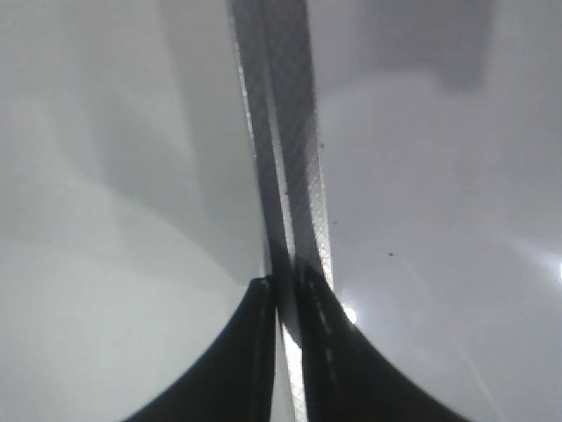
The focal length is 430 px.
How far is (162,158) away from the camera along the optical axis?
0.141 m

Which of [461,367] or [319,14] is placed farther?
[461,367]

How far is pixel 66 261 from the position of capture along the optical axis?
0.493 ft

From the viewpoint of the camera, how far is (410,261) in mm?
166

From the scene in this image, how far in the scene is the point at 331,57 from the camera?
0.134 metres

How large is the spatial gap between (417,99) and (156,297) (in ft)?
0.380

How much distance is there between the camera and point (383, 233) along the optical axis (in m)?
0.159

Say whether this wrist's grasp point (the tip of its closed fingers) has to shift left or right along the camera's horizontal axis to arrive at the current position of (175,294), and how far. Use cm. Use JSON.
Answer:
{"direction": "left", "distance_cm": 4.2}

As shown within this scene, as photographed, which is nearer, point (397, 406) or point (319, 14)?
point (397, 406)

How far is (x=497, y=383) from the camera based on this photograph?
197 mm

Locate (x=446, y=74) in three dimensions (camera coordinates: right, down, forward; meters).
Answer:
(0.053, -0.039, 0.140)

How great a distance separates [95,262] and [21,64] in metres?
0.067

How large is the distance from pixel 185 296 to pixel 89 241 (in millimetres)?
39

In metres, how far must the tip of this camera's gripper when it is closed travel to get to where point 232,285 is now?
0.047

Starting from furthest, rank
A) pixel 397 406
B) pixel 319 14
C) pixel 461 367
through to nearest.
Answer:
1. pixel 461 367
2. pixel 319 14
3. pixel 397 406

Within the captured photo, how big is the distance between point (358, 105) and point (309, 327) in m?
0.077

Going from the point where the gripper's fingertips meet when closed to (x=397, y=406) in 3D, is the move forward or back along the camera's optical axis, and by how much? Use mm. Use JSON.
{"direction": "back", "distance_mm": 56}

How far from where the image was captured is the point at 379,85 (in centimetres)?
14.1

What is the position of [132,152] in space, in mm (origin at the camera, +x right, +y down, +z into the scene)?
(-48, -14, 139)

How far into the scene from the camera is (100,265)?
6.00 inches

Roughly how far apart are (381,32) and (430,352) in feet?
0.432

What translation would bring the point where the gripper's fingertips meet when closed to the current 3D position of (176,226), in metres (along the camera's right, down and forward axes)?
(-0.039, -0.021, 0.030)

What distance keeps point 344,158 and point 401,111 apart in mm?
24

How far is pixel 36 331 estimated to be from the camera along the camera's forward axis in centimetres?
16.0

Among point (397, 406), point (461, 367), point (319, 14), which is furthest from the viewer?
point (461, 367)

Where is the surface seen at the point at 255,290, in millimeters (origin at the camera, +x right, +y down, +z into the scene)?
(-6, 23, 107)

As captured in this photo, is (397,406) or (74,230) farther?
(74,230)
